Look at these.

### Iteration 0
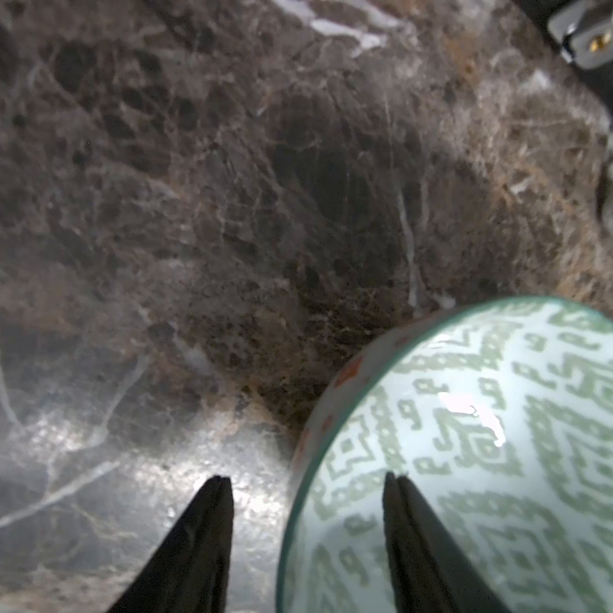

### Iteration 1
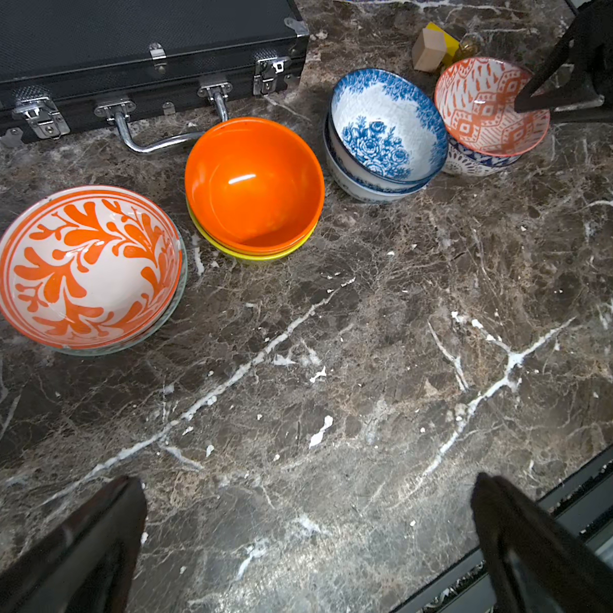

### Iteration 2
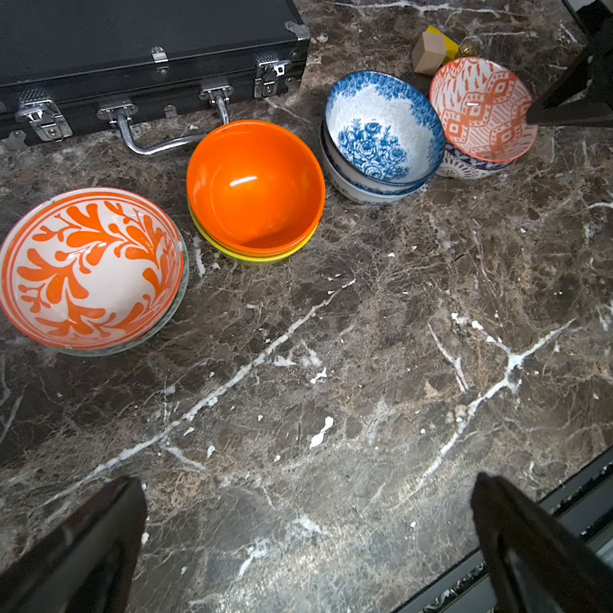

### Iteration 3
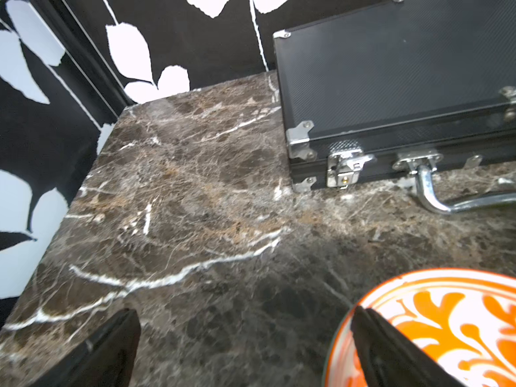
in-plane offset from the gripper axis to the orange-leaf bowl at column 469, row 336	Right 103 millimetres, down 13 millimetres.
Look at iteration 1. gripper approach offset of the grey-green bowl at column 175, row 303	152 millimetres.
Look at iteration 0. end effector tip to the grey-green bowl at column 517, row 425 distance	84 millimetres.
